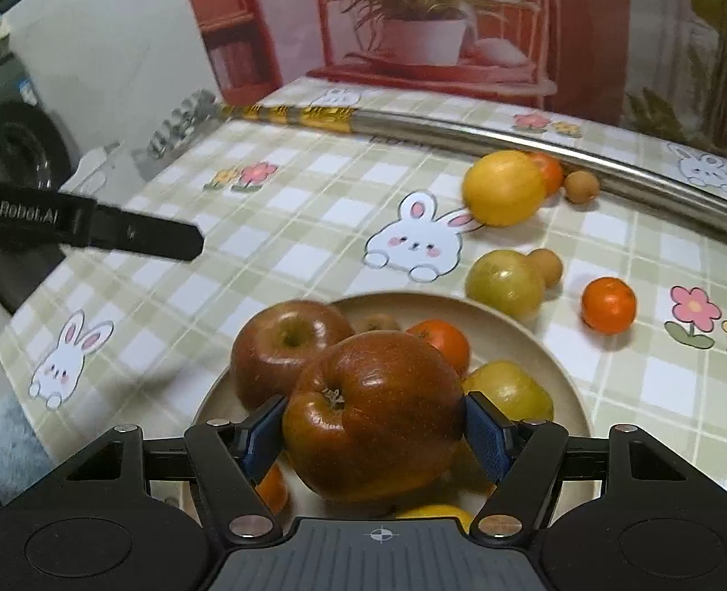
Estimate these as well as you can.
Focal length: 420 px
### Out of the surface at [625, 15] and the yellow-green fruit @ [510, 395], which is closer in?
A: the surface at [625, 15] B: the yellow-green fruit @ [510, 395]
B

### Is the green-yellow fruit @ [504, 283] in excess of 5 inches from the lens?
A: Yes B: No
A

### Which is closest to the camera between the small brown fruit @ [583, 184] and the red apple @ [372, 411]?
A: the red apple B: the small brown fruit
A

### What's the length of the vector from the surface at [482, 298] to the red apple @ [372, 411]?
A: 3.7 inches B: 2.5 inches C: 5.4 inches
C

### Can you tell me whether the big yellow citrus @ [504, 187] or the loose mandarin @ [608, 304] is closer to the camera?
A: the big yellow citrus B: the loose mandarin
B

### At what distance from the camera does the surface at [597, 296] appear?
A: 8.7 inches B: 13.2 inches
A

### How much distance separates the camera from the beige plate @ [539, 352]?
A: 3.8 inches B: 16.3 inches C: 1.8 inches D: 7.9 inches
D

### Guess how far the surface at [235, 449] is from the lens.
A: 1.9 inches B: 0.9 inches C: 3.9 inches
C

